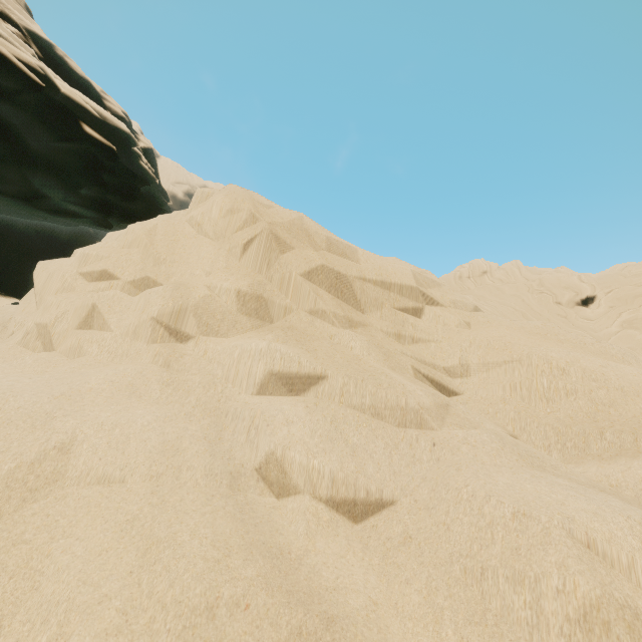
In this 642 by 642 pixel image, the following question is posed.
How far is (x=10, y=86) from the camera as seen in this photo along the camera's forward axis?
28.6ft

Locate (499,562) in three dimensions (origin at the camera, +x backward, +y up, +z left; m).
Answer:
(-0.90, -0.68, -0.50)

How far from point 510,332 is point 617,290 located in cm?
5080

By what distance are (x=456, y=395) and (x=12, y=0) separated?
1057 inches

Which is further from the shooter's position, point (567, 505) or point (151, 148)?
point (151, 148)

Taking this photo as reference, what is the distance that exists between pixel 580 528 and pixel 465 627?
0.41 m

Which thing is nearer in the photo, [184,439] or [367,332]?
[184,439]

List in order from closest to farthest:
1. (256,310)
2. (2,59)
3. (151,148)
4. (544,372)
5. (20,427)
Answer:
(20,427), (544,372), (256,310), (2,59), (151,148)

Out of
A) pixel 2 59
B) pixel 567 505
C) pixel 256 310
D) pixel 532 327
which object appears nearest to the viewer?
pixel 567 505

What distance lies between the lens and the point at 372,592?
945 mm

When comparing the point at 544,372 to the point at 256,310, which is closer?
the point at 544,372

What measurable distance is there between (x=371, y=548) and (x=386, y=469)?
11.3 inches

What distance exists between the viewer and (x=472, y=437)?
1385 millimetres

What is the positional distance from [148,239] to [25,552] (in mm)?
2517

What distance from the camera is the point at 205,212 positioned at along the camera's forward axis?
10.5 feet

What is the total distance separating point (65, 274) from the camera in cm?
270

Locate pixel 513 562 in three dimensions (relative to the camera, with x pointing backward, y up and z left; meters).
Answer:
(-0.88, -0.66, -0.53)

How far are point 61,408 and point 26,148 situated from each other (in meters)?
13.2

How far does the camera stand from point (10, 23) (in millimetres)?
13203

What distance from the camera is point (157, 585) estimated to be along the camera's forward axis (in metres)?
0.88

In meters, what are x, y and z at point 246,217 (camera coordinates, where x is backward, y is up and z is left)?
(-2.80, 0.91, 0.65)

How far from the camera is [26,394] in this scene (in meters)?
1.43

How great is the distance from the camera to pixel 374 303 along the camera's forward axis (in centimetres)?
254
